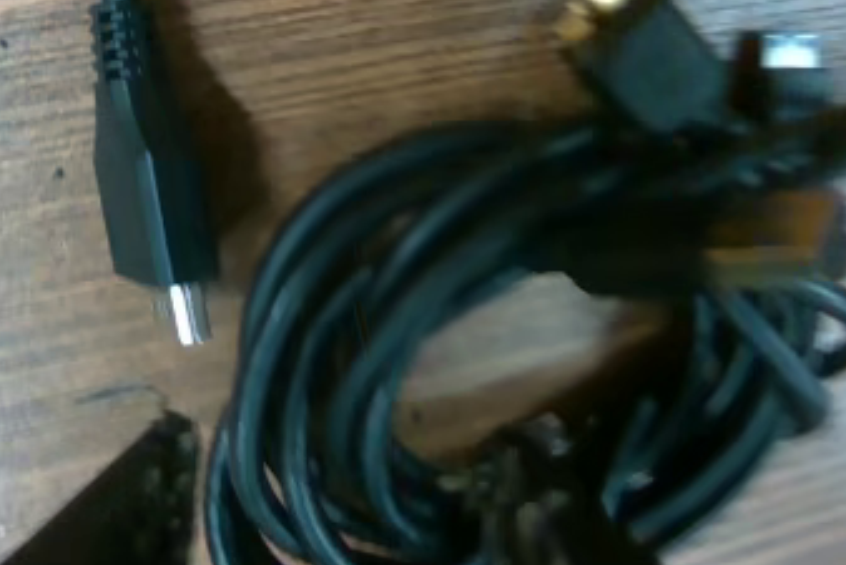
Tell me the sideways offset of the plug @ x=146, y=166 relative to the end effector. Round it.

Left 3 cm.

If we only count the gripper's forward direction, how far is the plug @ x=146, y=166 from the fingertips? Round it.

Around 4 cm.

